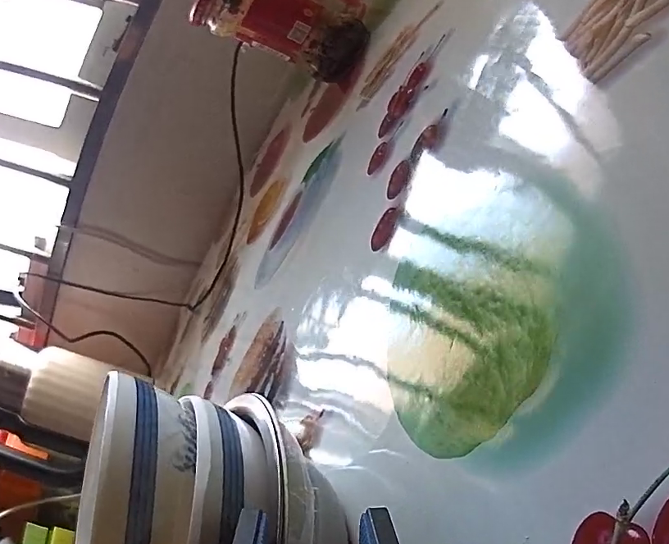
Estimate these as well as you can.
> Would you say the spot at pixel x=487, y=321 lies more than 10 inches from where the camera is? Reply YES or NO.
NO
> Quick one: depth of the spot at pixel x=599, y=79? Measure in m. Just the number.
0.131
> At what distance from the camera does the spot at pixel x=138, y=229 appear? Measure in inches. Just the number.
27.6
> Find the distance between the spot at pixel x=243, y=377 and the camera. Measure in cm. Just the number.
32.6
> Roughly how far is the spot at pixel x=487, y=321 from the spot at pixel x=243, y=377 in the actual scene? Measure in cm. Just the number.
22.0
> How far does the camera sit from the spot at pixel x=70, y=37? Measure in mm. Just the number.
628
